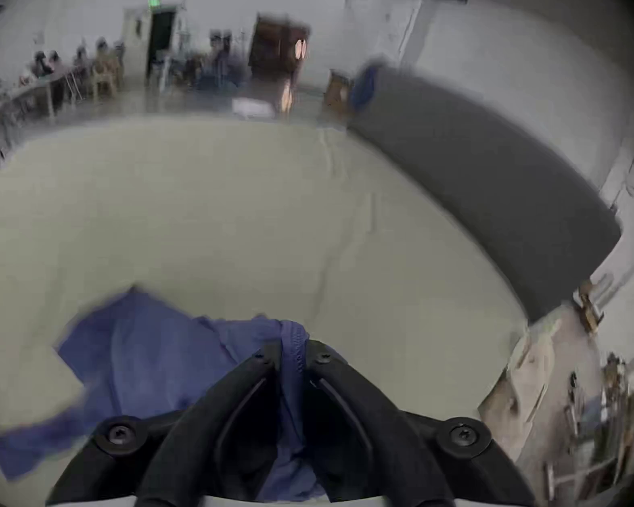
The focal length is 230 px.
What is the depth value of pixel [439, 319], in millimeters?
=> The camera is 459 millimeters from pixel [439, 319].
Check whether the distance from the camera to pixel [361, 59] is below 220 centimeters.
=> Nope
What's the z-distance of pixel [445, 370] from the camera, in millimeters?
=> About 380 millimeters from the camera.
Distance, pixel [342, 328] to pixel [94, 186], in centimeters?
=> They're about 66.9 centimeters apart.
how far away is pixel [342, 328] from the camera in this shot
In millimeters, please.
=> About 375 millimeters from the camera.
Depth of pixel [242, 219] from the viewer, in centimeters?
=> About 46.8 centimeters from the camera.
